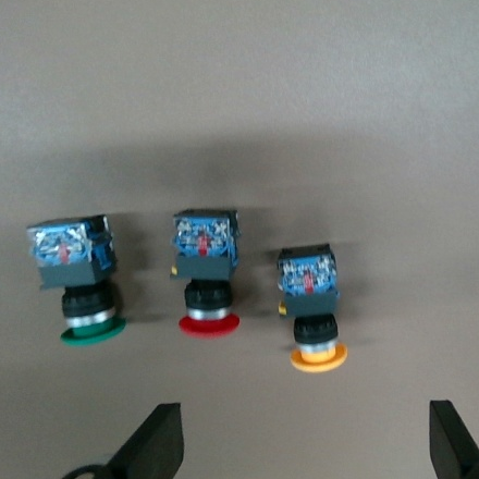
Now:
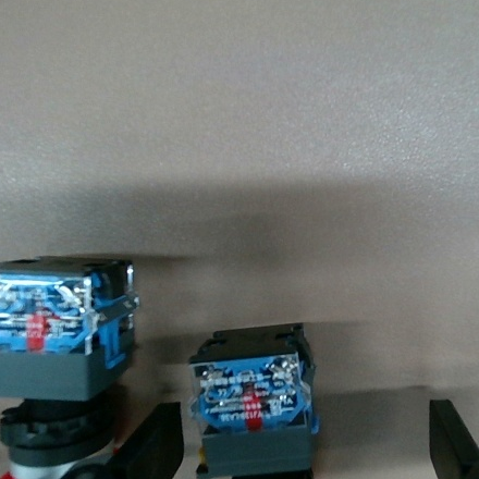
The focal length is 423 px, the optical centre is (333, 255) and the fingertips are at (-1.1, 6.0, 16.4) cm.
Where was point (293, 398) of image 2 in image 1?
[329, 277]
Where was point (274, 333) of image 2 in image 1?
[316, 248]
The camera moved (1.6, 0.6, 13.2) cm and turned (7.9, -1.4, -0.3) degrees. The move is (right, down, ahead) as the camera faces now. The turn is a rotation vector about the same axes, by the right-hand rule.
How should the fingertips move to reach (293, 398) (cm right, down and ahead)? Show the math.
Same point in image 1: (329, 277)
Lens distortion: small
With the camera's turn undone = (329, 277) rotated by (-7.9, 1.4, 0.3) degrees = (339, 336)
Parallax in y = 336 - 398 = -62 px
Pixels from centre = 336 - 255 = 81 px
Depth = (focal length * move down - pixels from centre * move ahead) / parallax = (423 * 0.6 - 81 * 13.2) / (-62) = (253.8 - 1069.2) / (-62) = -815.4 / (-62) = 13.2 cm
Right of the camera = (x - centre x) * depth / focal length = (293 - 333) * 13.2 / 423 = -1.2 cm
Down from the camera = (y - centre y) * depth / focal length = (398 - 255) * 13.2 / 423 = 4.5 cm
From the fingertips = (right, down, depth) - fingertips = (-1.2, 4.5, 13.2) - (-1.1, 6.0, 16.4) = (-0.1, -1.5, -3.2) cm
Would closing now pinch that exact spot? no
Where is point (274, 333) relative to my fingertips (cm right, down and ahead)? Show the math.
Same point in image 1: (316, 248)
Lens distortion: small
With the camera's turn undone = (316, 248) rotated by (-7.9, 1.4, 0.3) degrees = (326, 307)
Parallax in x = 326 - 274 = 52 px
Pixels from centre = 326 - 333 = -7 px
Depth = (focal length * move right - pixels from centre * move ahead) / parallax = (423 * 1.6 - (-7) * 13.2) / 52 = (676.8 - (-92.4)) / 52 = 769.2 / 52 = 14.8 cm
Right of the camera = (x - centre x) * depth / focal length = (274 - 333) * 14.8 / 423 = -2.1 cm
Down from the camera = (y - centre y) * depth / focal length = (333 - 255) * 14.8 / 423 = 2.7 cm
From the fingertips = (right, down, depth) - fingertips = (-2.1, 2.7, 14.8) - (-1.1, 6.0, 16.4) = (-1.0, -3.3, -1.6) cm
Would closing now pinch that exact spot? no
